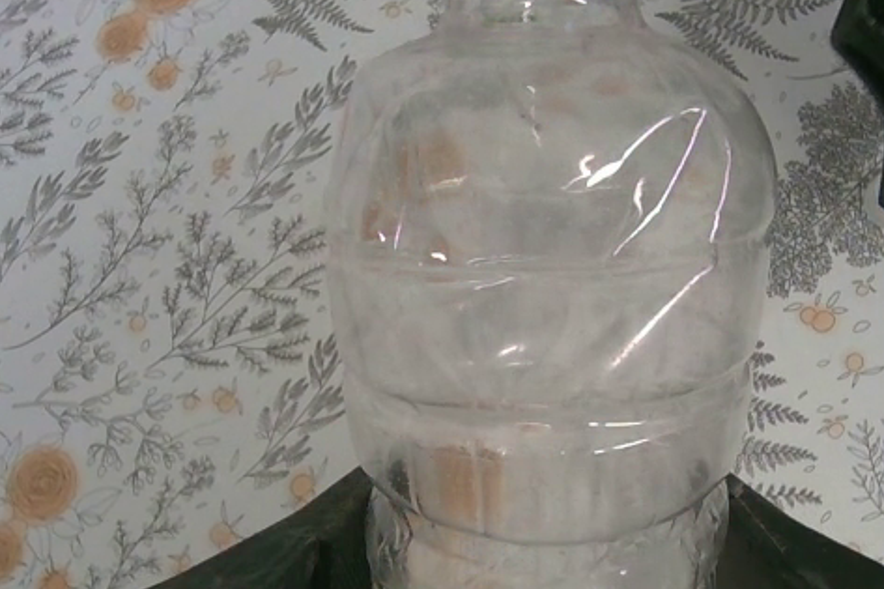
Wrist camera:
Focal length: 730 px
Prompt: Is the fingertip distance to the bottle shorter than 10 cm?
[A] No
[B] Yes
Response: B

